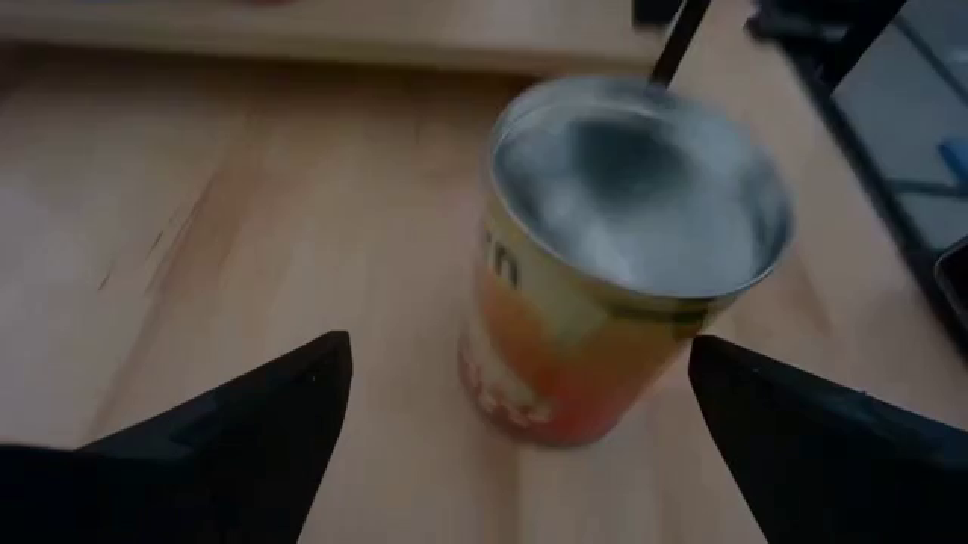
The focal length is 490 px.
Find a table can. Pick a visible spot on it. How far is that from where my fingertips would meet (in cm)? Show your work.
Where the fingertips would meet: pixel (532, 362), depth ≈ 11.0 cm
Table can: pixel (637, 224), depth ≈ 10.6 cm
Forward = object depth - fingertip depth = 10.6 - 11.0 = -0.4 cm
Right of the fingertips ≈ 2.3 cm
Down from the fingertips ≈ -3.0 cm
Distance = √(forward² + right² + down²) = √((-0.4)² + 2.3² + (-3.0)²) = 3.8 cm
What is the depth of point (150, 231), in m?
0.195
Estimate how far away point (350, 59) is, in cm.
22.9
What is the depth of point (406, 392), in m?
0.172
